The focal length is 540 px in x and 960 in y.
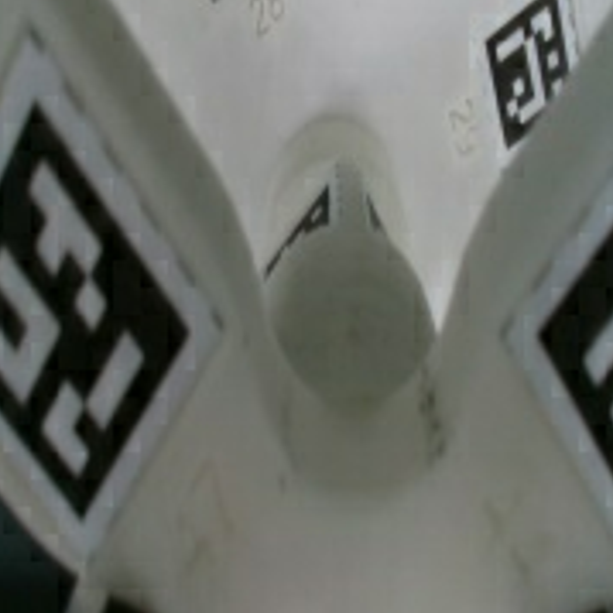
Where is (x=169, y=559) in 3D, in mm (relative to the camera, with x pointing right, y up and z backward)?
(-16, -17, -64)

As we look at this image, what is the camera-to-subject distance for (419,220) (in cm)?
16.9

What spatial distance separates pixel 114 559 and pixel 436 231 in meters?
0.127

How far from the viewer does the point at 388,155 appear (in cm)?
16.5

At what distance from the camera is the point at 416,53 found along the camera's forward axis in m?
0.158

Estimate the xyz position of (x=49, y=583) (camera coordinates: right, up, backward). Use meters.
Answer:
(-0.095, -0.057, -0.201)

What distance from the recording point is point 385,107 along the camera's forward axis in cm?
16.2

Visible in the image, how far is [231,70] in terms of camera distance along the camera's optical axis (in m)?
0.159

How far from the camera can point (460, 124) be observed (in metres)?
0.162

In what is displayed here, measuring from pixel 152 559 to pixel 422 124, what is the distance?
0.122m

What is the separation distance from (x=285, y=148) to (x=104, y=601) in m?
0.111

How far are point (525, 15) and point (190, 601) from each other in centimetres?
13.9

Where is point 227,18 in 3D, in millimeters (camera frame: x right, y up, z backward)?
(-23, 47, -156)

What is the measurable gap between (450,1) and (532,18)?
25mm

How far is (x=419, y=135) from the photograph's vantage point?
0.536 ft

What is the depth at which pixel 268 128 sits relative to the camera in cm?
16.3

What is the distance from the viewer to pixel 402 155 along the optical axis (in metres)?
0.165
